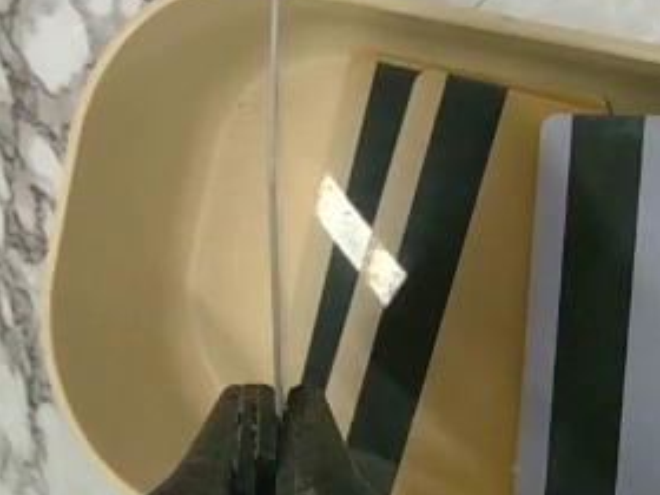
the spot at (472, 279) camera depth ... 20cm
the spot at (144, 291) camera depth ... 23cm
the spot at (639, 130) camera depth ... 18cm
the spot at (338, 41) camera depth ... 21cm
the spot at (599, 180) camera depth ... 18cm
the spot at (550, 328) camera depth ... 19cm
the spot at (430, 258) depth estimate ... 20cm
